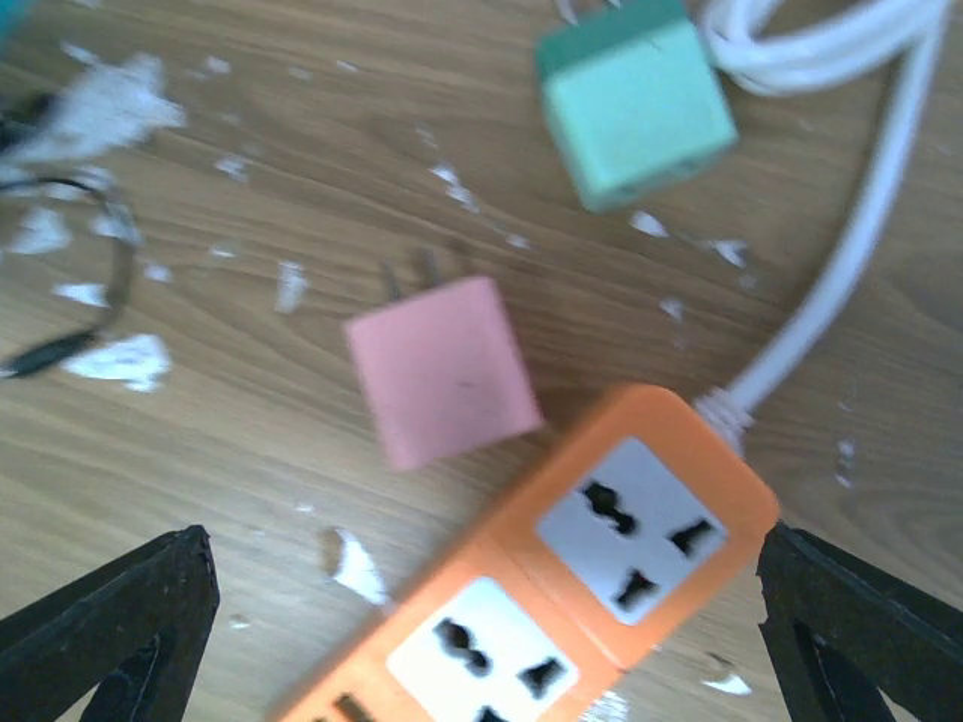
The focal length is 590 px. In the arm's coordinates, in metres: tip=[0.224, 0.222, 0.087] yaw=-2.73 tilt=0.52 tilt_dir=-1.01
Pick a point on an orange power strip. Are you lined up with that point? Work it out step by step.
Orange power strip: pixel (613, 542)
Where the gripper would land: (503, 509)
Offset right in the image ≈ 0.026 m
Offset up in the image ≈ -0.007 m
Image right, in the arm's axes = (cos(yaw), sin(yaw)) = (cos(-2.73), sin(-2.73)) = (-0.916, -0.400)
Image up, in the arm's axes = (-sin(yaw), cos(yaw)) = (0.400, -0.916)
Move = offset right × image right + offset up × image up = 0.026 × (-0.916, -0.400) + (-0.007) × (0.400, -0.916) = (-0.027, -0.004) m
Target = tip + move = (0.224, 0.222) + (-0.027, -0.004) = (0.197, 0.218) m
Length of the move = √((-0.027)² + (-0.004)²) = 0.027 m
Lined up (within 0.02 m)? 0.027 ≥ 0.02, so no
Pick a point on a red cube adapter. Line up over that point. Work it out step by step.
Red cube adapter: pixel (440, 367)
Where the gripper would land: (503, 509)
Offset right in the image ≈ -0.016 m
Offset up in the image ≈ 0.035 m
Image right, in the arm's axes = (cos(yaw), sin(yaw)) = (cos(-2.73), sin(-2.73)) = (-0.916, -0.400)
Image up, in the arm's axes = (-sin(yaw), cos(yaw)) = (0.400, -0.916)
Move = offset right × image right + offset up × image up = -0.016 × (-0.916, -0.400) + 0.035 × (0.400, -0.916) = (0.029, -0.026) m
Target = tip + move = (0.224, 0.222) + (0.029, -0.026) = (0.253, 0.196) m
Length of the move = √(0.029² + (-0.026)²) = 0.039 m
Lined up to begin with (within 0.02 m)? 0.039 ≥ 0.02, so no
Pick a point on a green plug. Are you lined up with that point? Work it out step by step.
Green plug: pixel (634, 101)
Where the gripper would land: (503, 509)
Offset right in the image ≈ 0.034 m
Offset up in the image ≈ 0.103 m
Image right, in the arm's axes = (cos(yaw), sin(yaw)) = (cos(-2.73), sin(-2.73)) = (-0.916, -0.400)
Image up, in the arm's axes = (-sin(yaw), cos(yaw)) = (0.400, -0.916)
Move = offset right × image right + offset up × image up = 0.034 × (-0.916, -0.400) + 0.103 × (0.400, -0.916) = (0.010, -0.108) m
Target = tip + move = (0.224, 0.222) + (0.010, -0.108) = (0.234, 0.114) m
Length of the move = √(0.010² + (-0.108)²) = 0.108 m
Lined up (within 0.02 m)? 0.108 ≥ 0.02, so no
